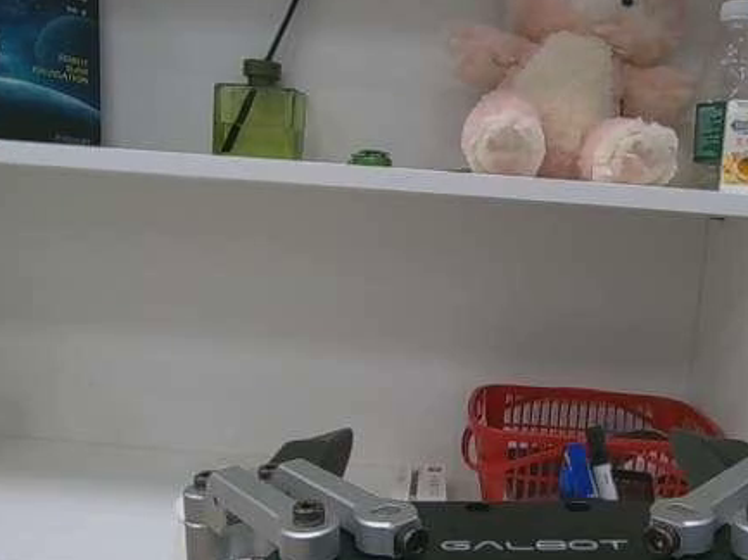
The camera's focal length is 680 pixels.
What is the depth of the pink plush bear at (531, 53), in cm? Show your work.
Physical size ≈ 21.4 cm
Edge pixels: (452, 48), (661, 63)
Apparent size = sqrt((661 - 452)^2 + (63 - 48)^2) = 210 px
Distance = focal length * physical size / apparent size = 680 * 21.4 / 210 = 69.3 cm
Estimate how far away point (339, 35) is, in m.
0.761
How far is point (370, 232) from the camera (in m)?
0.784
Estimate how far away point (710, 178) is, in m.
0.609
